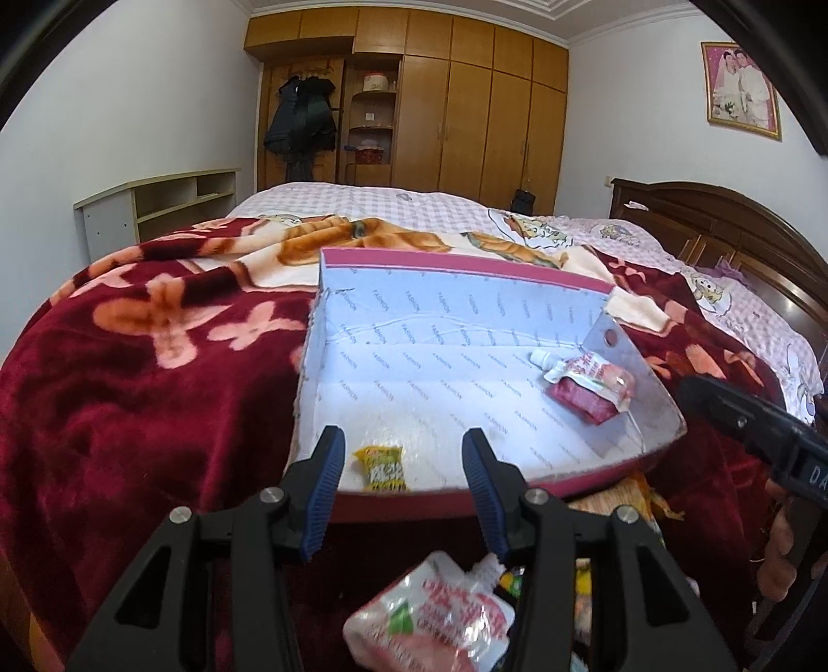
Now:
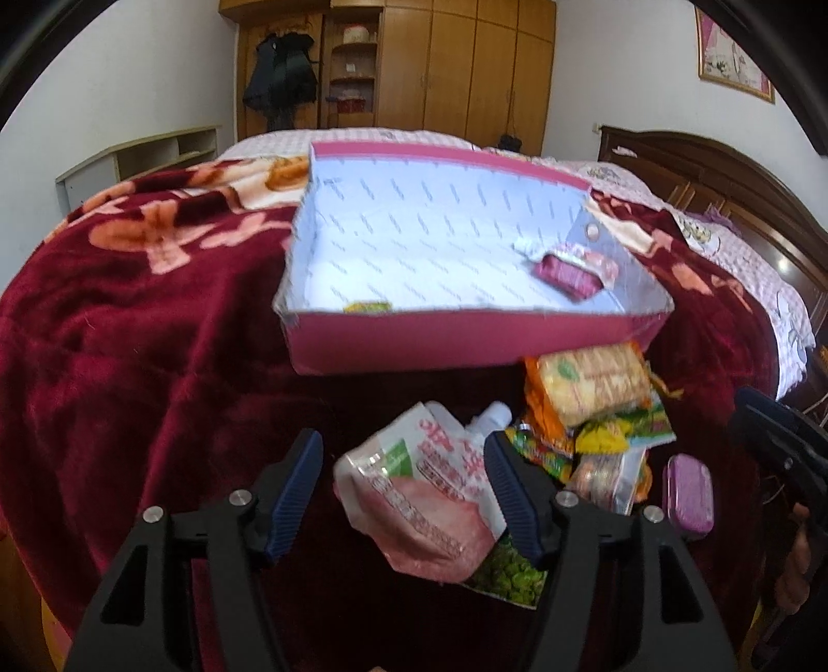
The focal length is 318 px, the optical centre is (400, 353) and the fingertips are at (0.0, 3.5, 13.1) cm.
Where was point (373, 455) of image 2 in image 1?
[379, 616]
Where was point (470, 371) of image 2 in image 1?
[477, 518]
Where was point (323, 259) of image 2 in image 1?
[333, 377]
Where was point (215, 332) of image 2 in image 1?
[223, 469]
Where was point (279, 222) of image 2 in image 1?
[289, 321]
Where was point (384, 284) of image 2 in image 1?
[395, 415]
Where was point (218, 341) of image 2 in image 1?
[227, 479]
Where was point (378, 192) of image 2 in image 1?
[392, 303]
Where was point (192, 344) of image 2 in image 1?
[202, 476]
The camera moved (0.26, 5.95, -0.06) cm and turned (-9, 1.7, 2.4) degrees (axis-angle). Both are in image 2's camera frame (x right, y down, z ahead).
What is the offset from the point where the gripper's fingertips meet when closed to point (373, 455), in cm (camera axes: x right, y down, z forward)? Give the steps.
In image 1: (379, 616)
Lens distortion: too large to triangulate
Depth by eye ≈ 12.4 cm
Right of the camera ≈ -1.1 cm
Down from the camera ≈ 4.2 cm
Offset = (right, down, depth) − fingertips = (-1.1, 4.2, 12.4) − (0.0, 3.5, 13.1) = (-1.1, 0.7, -0.7) cm
Would closing now pinch that exact spot? yes
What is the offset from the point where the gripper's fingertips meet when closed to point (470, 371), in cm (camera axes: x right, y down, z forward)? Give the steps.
In image 1: (477, 518)
Lens distortion: too large to triangulate
Depth by eye ≈ 18.5 cm
Right of the camera = (x − centre x) × depth / focal length = (470 − 400) × 18.5 / 318 = 4.1 cm
Down from the camera = (y − centre y) × depth / focal length = (371 − 353) × 18.5 / 318 = 1.0 cm
Offset = (right, down, depth) − fingertips = (4.1, 1.0, 18.5) − (0.0, 3.5, 13.1) = (4.1, -2.5, 5.4) cm
Would closing now pinch that exact spot? no
